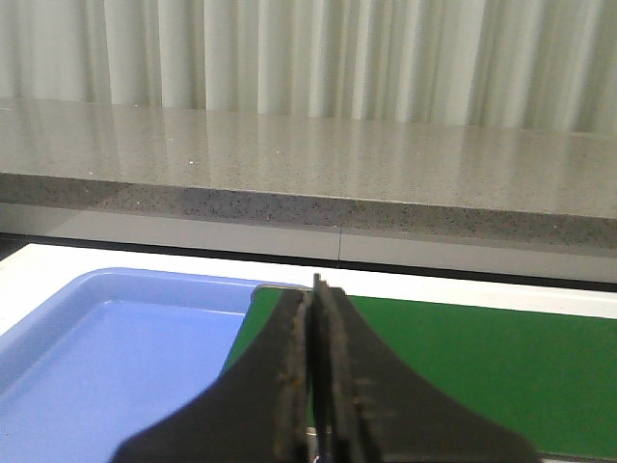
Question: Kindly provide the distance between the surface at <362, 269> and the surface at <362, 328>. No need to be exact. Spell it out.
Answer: fifty-three centimetres

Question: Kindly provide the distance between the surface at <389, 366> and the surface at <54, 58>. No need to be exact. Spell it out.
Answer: one hundred twenty-five centimetres

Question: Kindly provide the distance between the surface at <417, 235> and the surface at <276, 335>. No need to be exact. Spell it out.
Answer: fifty-one centimetres

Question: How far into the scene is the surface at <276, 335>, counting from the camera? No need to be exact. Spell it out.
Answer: nine centimetres

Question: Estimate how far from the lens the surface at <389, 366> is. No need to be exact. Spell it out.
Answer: eight centimetres

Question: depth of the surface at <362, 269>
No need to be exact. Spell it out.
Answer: sixty-one centimetres

